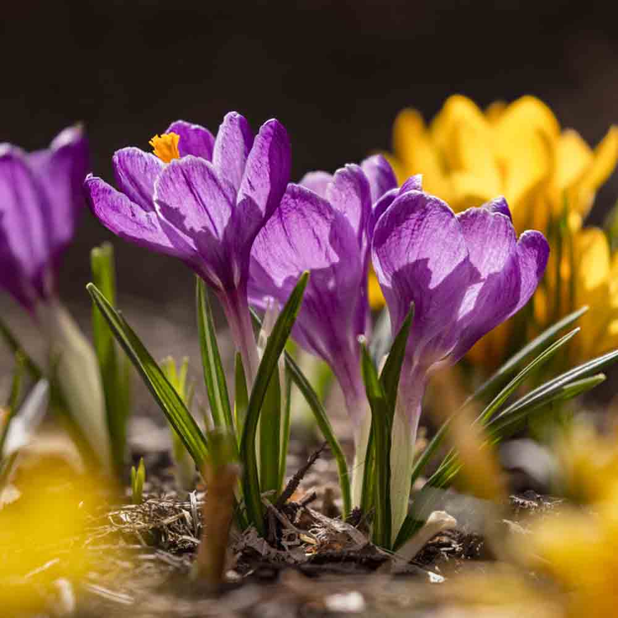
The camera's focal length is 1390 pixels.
Q: Set the gripper width for the flower stem at (241, 330): how wide is it?
A: About 7 mm across.
Q: How long is the green leaf at (259, 400) in reality?
A: I'd say 76 mm.
Q: Tell me the actual length of the purple petal at (316, 254).
A: I'd put the purple petal at (316, 254) at 56 mm.
